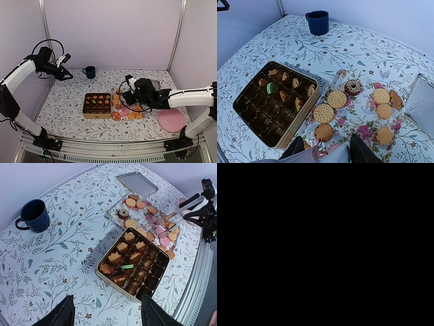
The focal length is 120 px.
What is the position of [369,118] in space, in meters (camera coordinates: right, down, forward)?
(0.105, 0.090, 0.253)

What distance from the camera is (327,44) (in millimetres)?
423

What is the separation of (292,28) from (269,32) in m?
0.133

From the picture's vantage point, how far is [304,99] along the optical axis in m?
0.251

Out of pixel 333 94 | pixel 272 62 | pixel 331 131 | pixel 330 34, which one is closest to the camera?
pixel 331 131

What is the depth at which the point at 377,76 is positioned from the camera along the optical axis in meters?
0.328

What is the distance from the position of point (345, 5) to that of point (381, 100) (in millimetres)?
446

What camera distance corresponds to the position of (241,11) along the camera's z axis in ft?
1.426

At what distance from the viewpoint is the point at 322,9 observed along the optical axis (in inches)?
20.98

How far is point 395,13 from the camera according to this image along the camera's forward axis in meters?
0.359

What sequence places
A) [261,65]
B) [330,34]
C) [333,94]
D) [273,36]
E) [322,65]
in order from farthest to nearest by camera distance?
[273,36] > [330,34] > [261,65] > [322,65] > [333,94]

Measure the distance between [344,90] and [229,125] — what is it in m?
0.371

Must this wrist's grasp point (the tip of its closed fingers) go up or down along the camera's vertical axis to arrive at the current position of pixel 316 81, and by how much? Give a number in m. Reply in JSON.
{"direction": "up", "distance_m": 0.051}

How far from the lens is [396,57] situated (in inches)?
14.61

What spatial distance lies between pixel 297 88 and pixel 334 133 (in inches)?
5.21

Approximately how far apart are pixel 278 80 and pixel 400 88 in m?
0.353

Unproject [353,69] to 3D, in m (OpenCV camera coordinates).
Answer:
(0.085, -0.035, 0.348)

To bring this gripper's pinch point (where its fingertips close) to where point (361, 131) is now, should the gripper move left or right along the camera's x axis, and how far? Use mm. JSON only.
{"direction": "right", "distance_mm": 80}

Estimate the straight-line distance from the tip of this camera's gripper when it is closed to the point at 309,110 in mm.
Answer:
166

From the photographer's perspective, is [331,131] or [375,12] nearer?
[331,131]

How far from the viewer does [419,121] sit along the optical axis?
0.230 m

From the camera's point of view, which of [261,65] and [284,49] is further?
[284,49]

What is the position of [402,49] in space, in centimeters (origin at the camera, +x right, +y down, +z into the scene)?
(32.0, -13.2, 39.7)

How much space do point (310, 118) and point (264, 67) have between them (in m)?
0.196

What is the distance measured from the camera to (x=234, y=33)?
0.463 metres

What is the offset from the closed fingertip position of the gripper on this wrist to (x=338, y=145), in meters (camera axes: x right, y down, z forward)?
(0.026, 0.087, 0.126)
